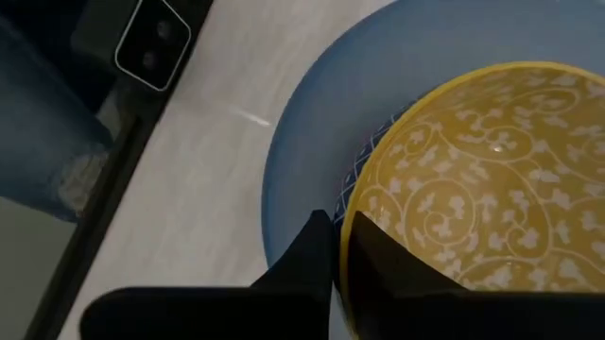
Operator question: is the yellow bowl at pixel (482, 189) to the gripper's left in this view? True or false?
false
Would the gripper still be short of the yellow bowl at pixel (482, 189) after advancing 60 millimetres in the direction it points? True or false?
false
